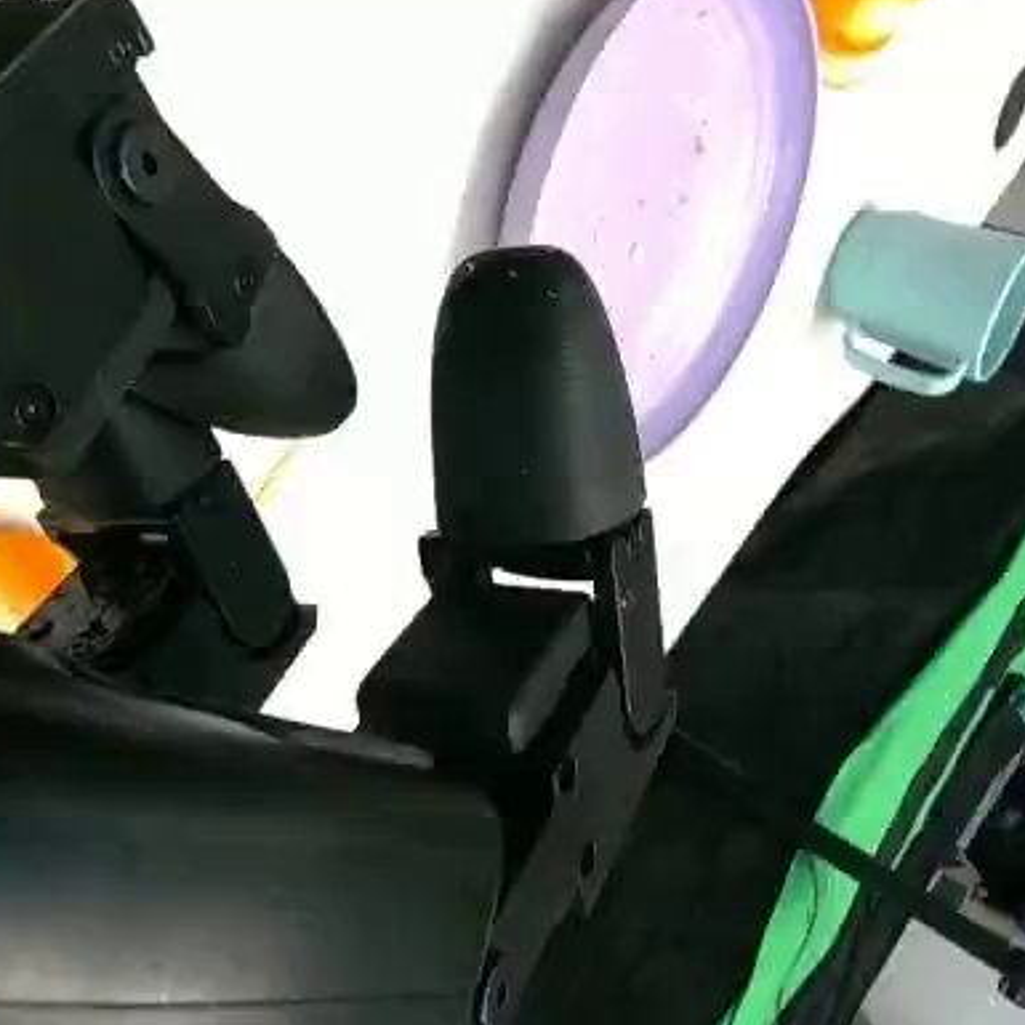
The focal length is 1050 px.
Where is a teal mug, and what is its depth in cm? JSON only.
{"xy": [925, 288], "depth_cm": 54.5}
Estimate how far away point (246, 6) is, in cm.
23.4
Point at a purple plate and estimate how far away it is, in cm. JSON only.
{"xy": [664, 161], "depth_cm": 38.8}
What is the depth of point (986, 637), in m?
1.00
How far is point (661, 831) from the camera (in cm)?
84.1
